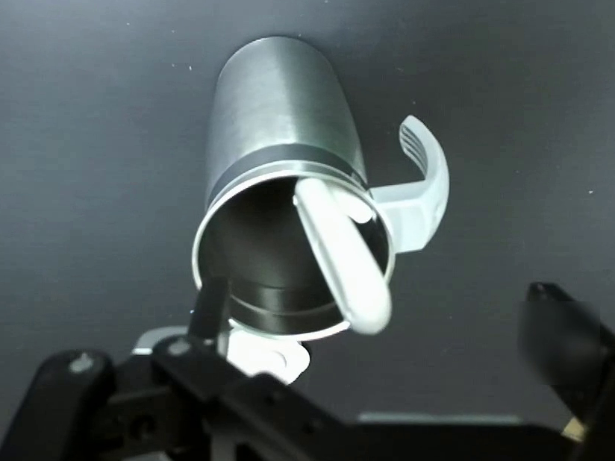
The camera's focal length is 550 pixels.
Q: For the log: distance between the point at (0, 37) and the point at (82, 397)?
(A) 760 millimetres
(B) 385 millimetres
(C) 1498 millimetres
A: B
Q: What's the distance from my viewpoint to the point at (245, 437)?
(A) 88 millimetres
(B) 23 millimetres
(C) 45 millimetres
(D) 12 millimetres
A: A
Q: Which lies at the greater depth: the point at (191, 349) or the point at (607, 429)?
(A) the point at (191, 349)
(B) the point at (607, 429)
A: A
Q: Depth estimate for the point at (491, 433), please.
(A) 183 millimetres
(B) 95 millimetres
(C) 353 millimetres
A: B
Q: Please report the distance between the lens and the point at (0, 37).
(A) 187 millimetres
(B) 388 millimetres
(C) 90 millimetres
A: B
Q: What's the distance to the point at (311, 50) from the camera position?
(A) 213 millimetres
(B) 394 millimetres
A: B
Q: Report the depth value at the point at (82, 397).
(A) 95 millimetres
(B) 397 millimetres
(C) 194 millimetres
A: A
Q: Could you tell me how far apart the point at (191, 349) and the point at (607, 429) really are?
(A) 29 millimetres
(B) 121 millimetres
(C) 76 millimetres
(D) 47 millimetres
A: C
